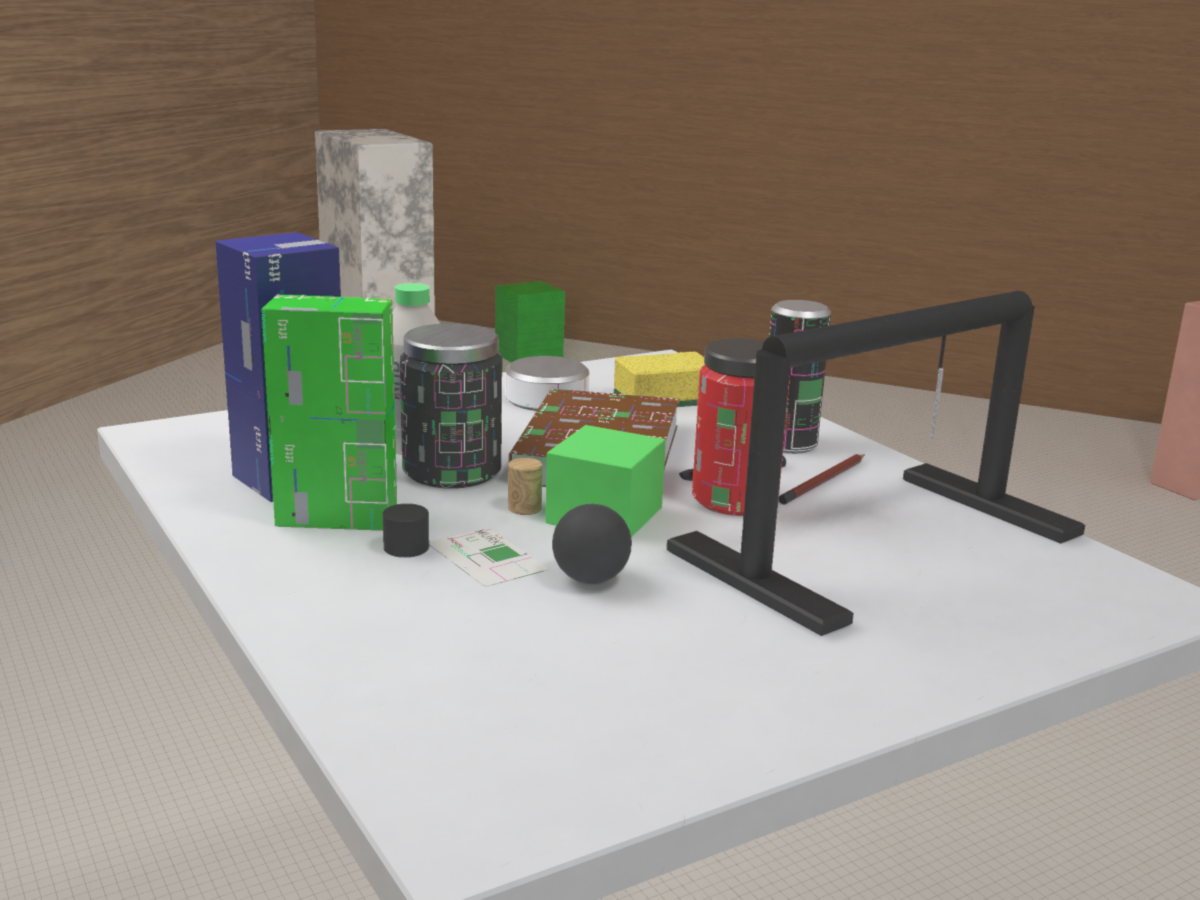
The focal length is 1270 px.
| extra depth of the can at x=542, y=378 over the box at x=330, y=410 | 0.30 m. |
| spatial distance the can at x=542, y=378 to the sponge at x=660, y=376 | 0.12 m. |
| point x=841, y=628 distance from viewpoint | 0.85 m. |
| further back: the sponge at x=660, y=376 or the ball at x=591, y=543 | The sponge. |
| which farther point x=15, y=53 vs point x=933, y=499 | Point x=15, y=53. |
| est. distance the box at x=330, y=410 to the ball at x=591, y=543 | 0.23 m. |
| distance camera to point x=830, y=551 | 0.97 m. |
